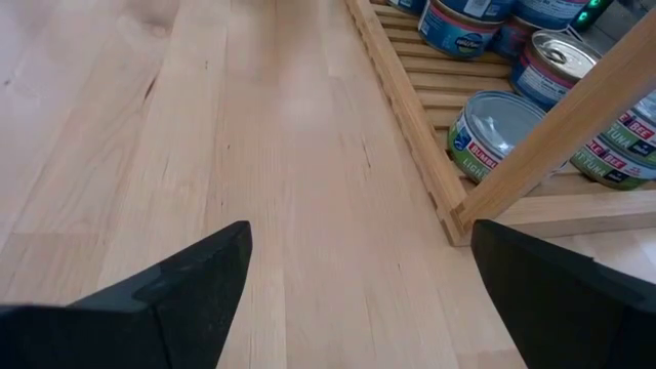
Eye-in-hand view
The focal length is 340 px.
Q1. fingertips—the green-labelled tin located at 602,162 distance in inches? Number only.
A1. 11.3

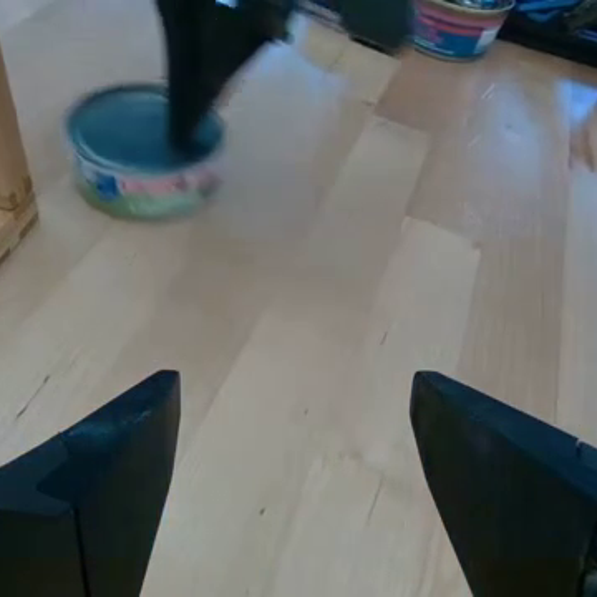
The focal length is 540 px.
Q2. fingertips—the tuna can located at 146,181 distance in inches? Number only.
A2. 7.3

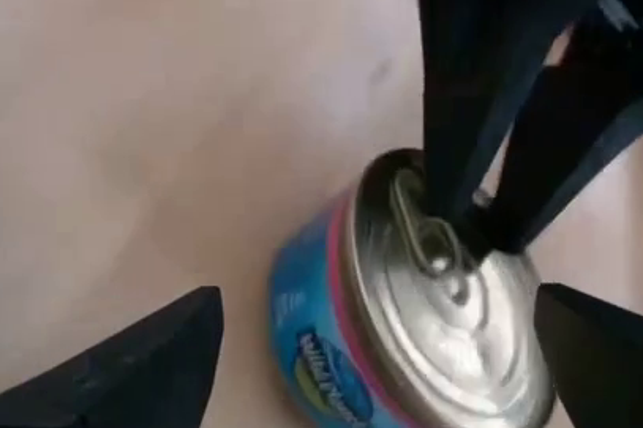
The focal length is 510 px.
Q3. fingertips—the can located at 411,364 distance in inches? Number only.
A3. 0.6

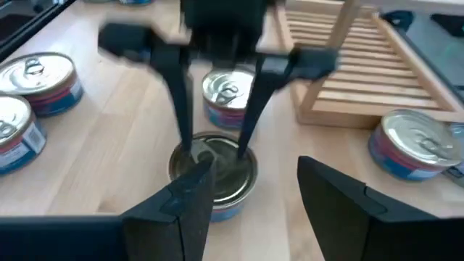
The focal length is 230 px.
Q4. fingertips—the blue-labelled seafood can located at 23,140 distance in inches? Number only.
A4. 10.2

